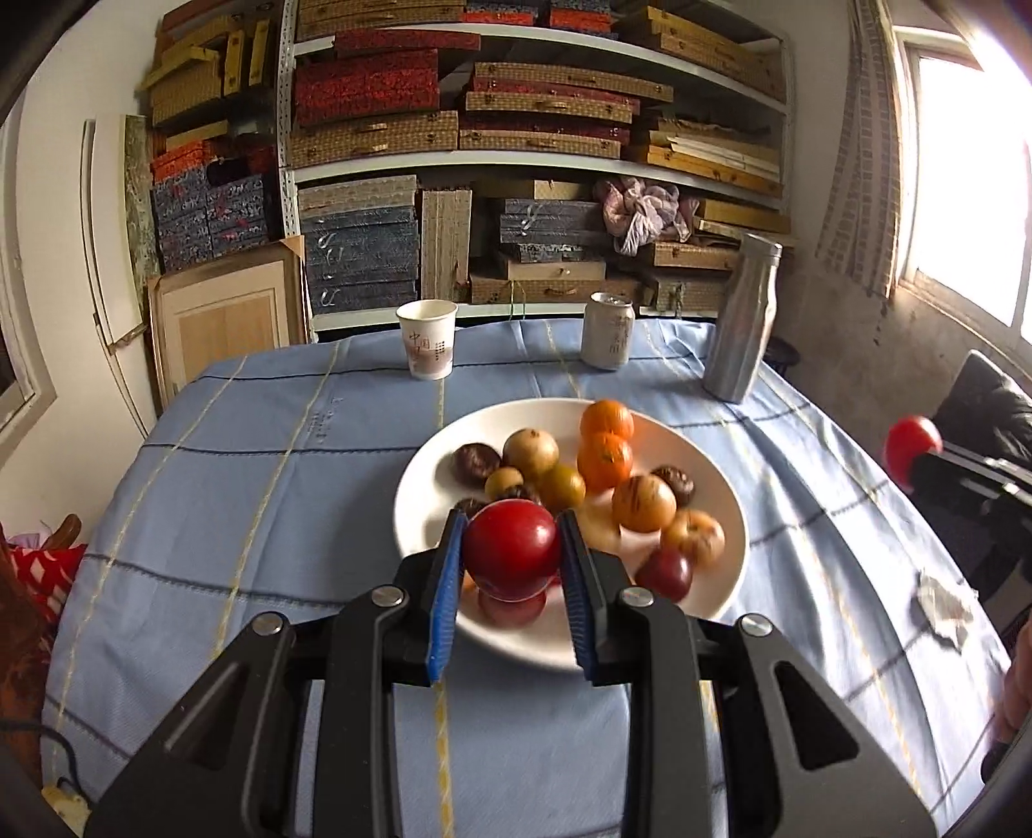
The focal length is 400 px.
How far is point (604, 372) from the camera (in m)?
0.506
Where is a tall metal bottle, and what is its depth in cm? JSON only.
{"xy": [742, 320], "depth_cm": 40.6}
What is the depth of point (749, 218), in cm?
118.4
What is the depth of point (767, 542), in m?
0.273
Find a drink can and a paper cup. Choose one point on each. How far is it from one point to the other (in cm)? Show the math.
Drink can: at (608, 329), depth ≈ 47.5 cm
Paper cup: at (426, 339), depth ≈ 44.3 cm
Difference across the image ≈ 22.0 cm
Depth difference = 47.5 − 44.3 = 3.2 cm
Distance = √(difference across the image² + depth difference²) = √(22.0² + 3.2²) = 22.2 cm
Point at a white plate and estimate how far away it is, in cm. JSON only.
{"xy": [433, 471], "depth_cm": 31.0}
